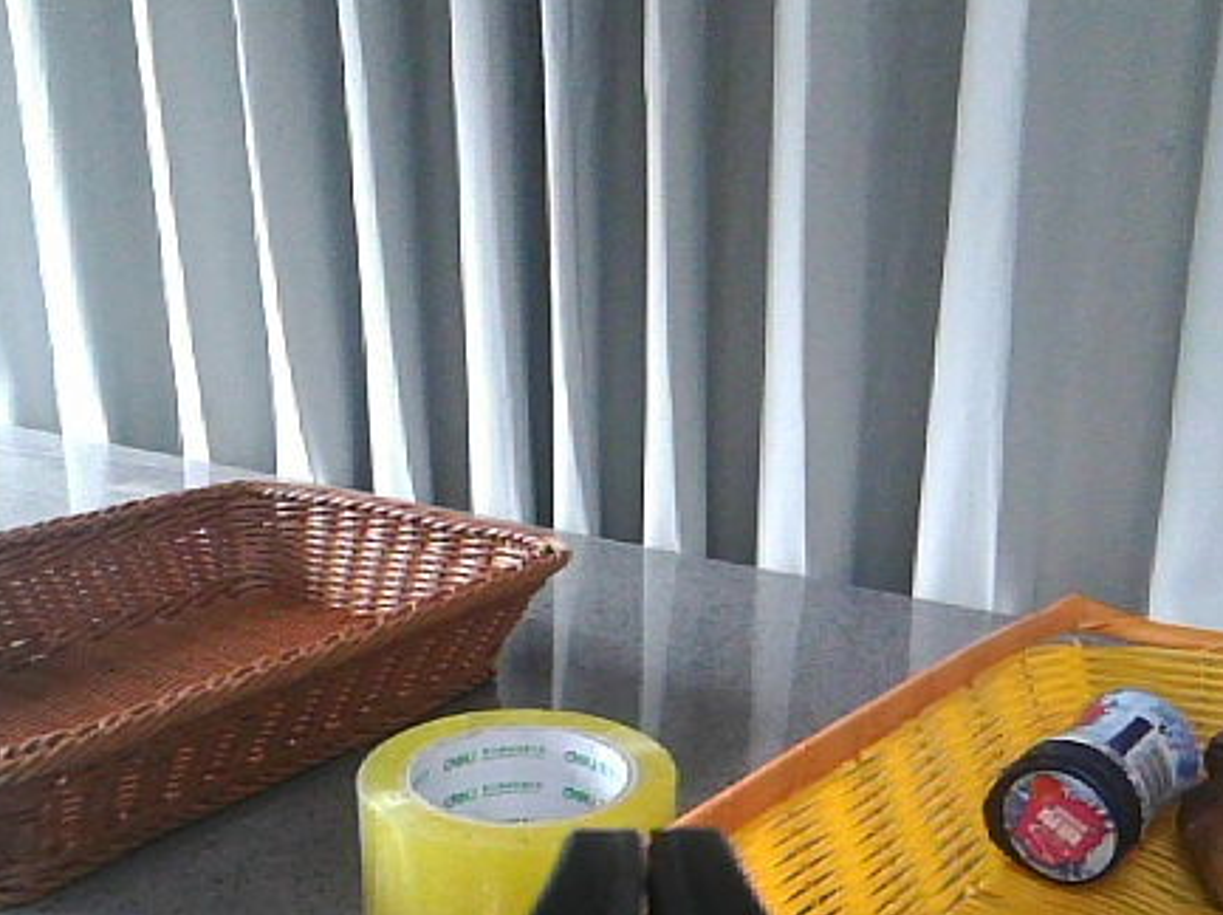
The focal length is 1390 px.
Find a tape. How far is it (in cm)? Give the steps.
Location: (574, 778)
Endpoints: (365, 891), (610, 724)
Size in pixels = √((610 - 365)² + (891 - 724)²) = 297 px
Real size ≈ 11.3 cm
Depth = focal length · real size / size in pixels = 1390 · 11.3 / 297 = 52.9 cm
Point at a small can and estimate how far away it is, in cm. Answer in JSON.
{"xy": [1069, 809], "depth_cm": 47.8}
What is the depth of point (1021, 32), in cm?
72.2
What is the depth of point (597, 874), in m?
0.102
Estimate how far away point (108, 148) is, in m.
1.159
